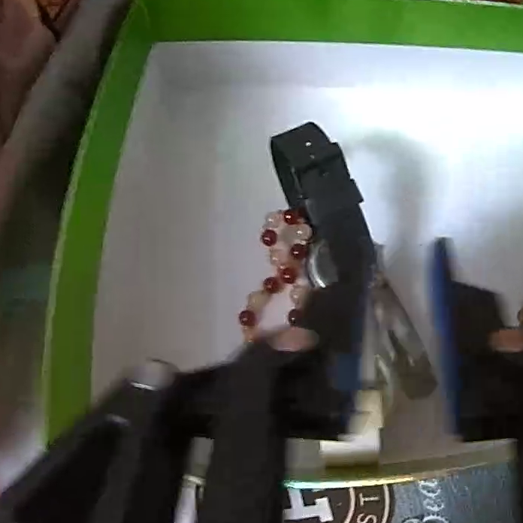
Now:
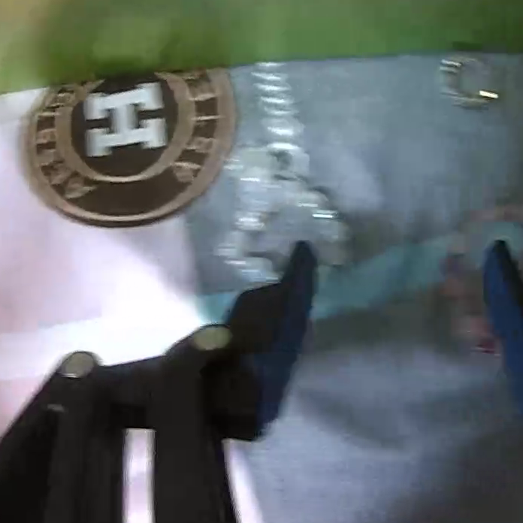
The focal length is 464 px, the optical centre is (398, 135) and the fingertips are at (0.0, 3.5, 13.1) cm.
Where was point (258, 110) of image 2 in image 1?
[413, 493]
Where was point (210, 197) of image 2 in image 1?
out of view
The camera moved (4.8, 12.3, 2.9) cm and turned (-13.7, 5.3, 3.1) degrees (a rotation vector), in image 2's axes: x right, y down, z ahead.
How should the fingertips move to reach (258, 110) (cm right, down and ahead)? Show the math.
Match in image 1: (413, 493)
Lens distortion: too large to triangulate
Estimated depth ≈ 16.1 cm
Right of the camera = (x − centre x) × depth / focal length = (258 − 398) × 16.1 / 464 = -4.9 cm
Down from the camera = (y − centre y) × depth / focal length = (110 − 135) × 16.1 / 464 = -0.9 cm
From the fingertips = (right, down, depth) − fingertips = (-4.9, -0.9, 16.1) − (0.0, 3.5, 13.1) = (-4.9, -4.4, 3.0) cm
Between the fingers? no
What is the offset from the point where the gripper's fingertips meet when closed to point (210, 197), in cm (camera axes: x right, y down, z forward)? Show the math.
Match in image 1: out of view, so can't triangulate
Estimated depth ≈ 14.4 cm
Right of the camera ≈ -6.2 cm
Down from the camera ≈ 2.1 cm
From the fingertips = (right, down, depth) − fingertips = (-6.2, 2.1, 14.4) − (0.0, 3.5, 13.1) = (-6.2, -1.4, 1.3) cm
Between the fingers? no
